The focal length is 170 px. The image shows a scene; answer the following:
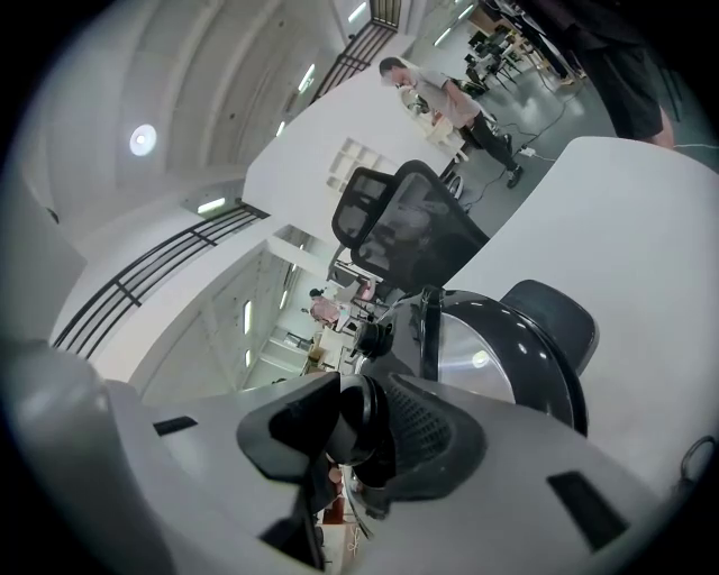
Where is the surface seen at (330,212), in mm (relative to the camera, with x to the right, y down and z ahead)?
(-767, -1745, 3552)

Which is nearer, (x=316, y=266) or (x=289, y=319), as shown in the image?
(x=316, y=266)

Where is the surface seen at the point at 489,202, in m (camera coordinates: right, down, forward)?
(1.410, -1.008, 1.557)

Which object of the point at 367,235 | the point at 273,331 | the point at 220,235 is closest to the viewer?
the point at 367,235

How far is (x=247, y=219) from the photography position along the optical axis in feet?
11.615

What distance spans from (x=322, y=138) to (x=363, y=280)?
2998 millimetres

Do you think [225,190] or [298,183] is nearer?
[298,183]

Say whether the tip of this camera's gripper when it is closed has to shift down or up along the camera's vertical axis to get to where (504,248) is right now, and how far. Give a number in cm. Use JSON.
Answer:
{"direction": "up", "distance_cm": 15.0}

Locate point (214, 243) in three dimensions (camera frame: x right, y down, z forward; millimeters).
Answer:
(-2860, -908, 2531)

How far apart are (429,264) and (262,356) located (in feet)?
22.033

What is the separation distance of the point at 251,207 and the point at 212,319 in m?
2.961

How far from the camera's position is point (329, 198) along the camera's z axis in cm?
336.3

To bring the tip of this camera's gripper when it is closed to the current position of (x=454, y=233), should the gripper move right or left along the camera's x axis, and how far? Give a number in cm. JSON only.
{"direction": "right", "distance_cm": 36.2}

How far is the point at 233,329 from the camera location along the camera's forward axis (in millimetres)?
3696

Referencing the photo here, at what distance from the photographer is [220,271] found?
7.022ft

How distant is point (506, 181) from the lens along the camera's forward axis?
54.69 inches

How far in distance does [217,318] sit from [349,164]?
13.594ft

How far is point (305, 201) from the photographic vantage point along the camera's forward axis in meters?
3.457

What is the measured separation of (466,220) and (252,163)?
15.651ft

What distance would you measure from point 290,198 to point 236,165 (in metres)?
4.023

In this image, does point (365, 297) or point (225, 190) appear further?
point (225, 190)

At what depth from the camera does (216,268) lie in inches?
83.13

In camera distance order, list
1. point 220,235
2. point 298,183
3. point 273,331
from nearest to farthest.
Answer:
point 220,235 → point 298,183 → point 273,331

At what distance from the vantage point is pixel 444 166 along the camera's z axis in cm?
277.7

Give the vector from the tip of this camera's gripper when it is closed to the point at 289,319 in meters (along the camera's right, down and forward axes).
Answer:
(-2.991, 1.071, 6.230)

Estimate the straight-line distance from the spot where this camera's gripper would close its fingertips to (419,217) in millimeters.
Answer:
668

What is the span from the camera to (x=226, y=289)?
2852mm
